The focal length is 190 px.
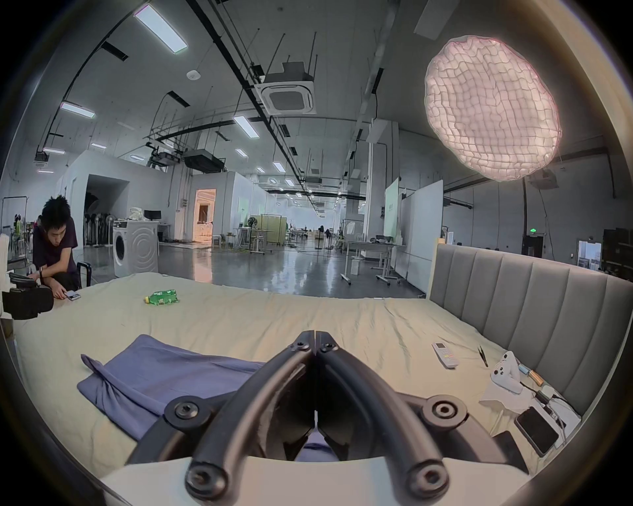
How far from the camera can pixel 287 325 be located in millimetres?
659

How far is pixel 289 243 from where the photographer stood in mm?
7071

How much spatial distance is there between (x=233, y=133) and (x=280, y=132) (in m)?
1.847

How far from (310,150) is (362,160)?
2.296 m

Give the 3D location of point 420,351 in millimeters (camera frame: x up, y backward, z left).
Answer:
(-323, -499, -340)

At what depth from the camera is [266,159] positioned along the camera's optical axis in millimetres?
7178

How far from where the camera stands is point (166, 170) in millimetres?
5544

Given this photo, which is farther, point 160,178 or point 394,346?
point 160,178

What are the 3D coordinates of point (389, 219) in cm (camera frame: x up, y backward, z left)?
(78.1, -406.1, -166.3)

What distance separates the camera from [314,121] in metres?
5.640

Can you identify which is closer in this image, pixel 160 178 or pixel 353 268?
pixel 353 268

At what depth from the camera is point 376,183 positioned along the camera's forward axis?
5.675 m

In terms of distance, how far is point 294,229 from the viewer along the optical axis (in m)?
7.163

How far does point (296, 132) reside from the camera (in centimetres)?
630.7

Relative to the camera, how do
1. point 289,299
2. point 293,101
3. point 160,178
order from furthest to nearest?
1. point 160,178
2. point 293,101
3. point 289,299

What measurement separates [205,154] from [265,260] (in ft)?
14.913

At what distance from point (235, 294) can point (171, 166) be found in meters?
8.127

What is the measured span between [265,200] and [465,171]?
28.223 ft

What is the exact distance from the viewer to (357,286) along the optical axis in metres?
3.050

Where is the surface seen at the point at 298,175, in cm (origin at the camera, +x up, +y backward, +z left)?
(343.1, -774.9, 82.0)

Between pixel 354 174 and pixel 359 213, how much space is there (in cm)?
166.2

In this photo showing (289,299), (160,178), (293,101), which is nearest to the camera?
(289,299)

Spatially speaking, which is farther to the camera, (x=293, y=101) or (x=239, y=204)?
(x=239, y=204)
